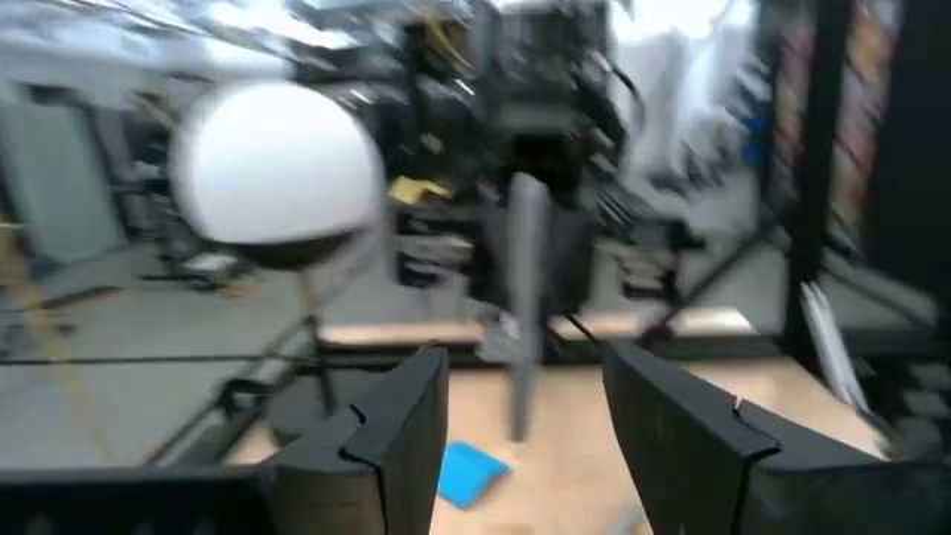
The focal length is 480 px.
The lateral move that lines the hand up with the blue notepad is two centimetres left.
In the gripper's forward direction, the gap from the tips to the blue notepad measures thirty-one centimetres.
